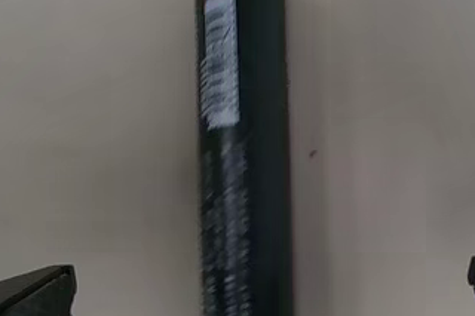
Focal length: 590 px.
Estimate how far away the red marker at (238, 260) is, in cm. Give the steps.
Actual size: about 1.9 cm
Edges: (203, 262), (293, 259)
Size in pixels = sqrt((293 - 203)^2 + (262 - 259)^2) = 90 px
Depth = focal length * actual size / size in pixels = 590 * 1.9 / 90 = 12.5 cm
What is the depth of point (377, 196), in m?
0.123
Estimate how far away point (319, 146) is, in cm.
12.5
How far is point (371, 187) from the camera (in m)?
0.124
